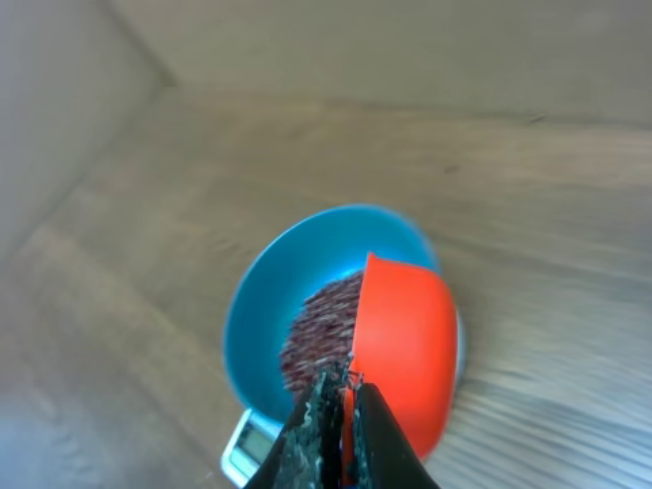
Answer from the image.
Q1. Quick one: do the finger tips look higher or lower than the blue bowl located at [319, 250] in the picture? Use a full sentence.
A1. In the picture, the finger tips appear lower than the blue bowl located at [319, 250].

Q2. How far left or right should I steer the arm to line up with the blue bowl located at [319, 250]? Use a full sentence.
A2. The lateral move that lines the hand up with the blue bowl is 3.1 centimetres to the left.

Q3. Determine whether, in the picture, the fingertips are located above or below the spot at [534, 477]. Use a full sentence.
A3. In the picture, the fingertips are above the spot at [534, 477].

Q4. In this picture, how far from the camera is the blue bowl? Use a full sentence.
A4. The estimated depth of the blue bowl from the camera is 37.8 centimetres.

